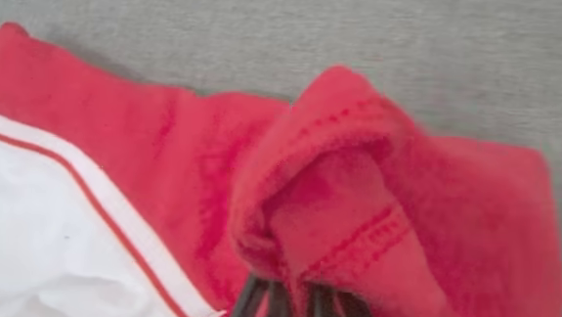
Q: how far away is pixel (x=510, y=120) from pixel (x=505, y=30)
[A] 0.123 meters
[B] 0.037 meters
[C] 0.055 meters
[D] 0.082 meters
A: B
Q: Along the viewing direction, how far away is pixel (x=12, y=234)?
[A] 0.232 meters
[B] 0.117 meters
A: A
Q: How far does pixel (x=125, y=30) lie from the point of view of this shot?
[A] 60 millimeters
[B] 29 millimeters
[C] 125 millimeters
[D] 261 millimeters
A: D
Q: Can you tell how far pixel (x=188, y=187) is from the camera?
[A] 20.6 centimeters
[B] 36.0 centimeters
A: A
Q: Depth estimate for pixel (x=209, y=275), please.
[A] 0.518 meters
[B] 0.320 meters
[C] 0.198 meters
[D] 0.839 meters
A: C
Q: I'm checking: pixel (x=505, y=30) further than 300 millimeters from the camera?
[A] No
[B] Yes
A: A
